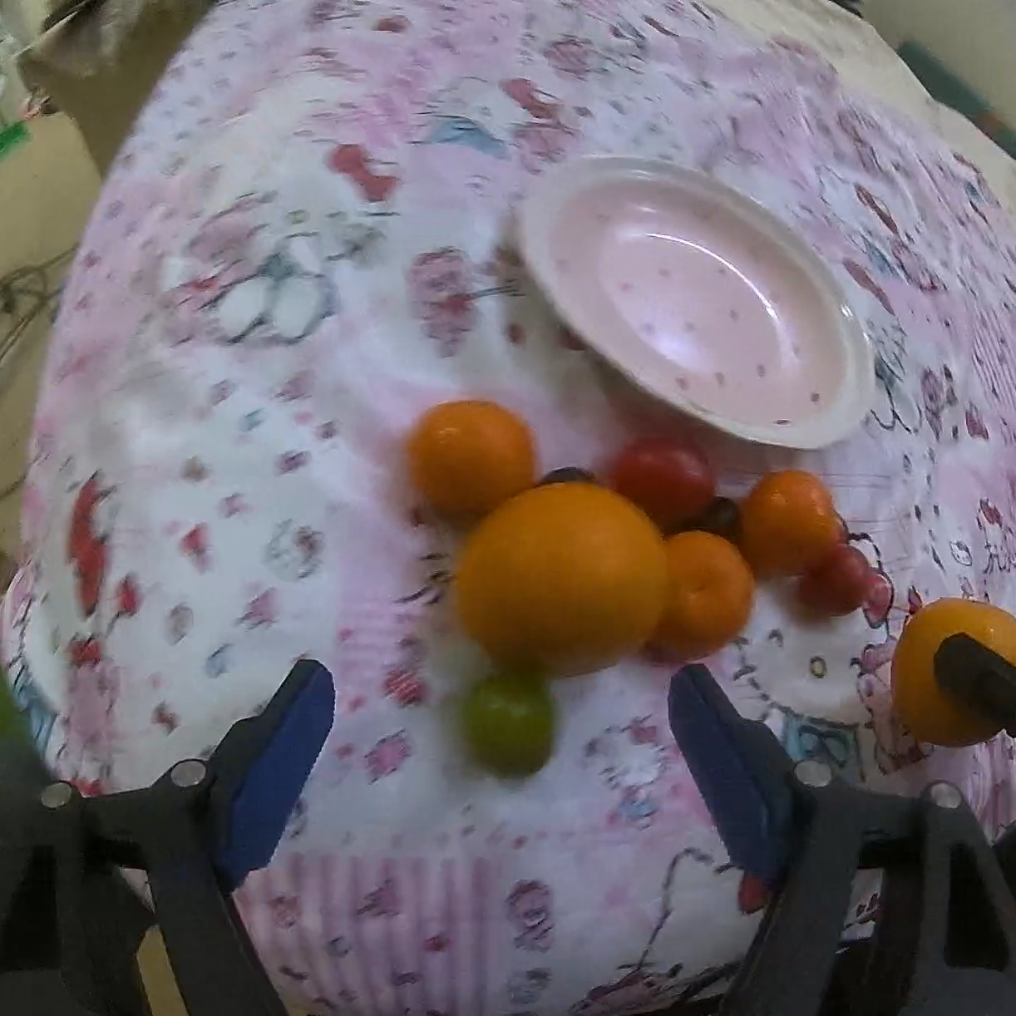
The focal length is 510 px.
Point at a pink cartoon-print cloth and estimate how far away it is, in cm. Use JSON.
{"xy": [297, 268], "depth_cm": 18.0}
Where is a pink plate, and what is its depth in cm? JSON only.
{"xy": [694, 290], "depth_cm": 23.8}
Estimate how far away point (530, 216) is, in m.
0.204
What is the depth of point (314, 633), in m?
0.150
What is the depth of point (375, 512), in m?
0.168
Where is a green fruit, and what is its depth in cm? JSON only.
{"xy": [509, 711], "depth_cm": 14.1}
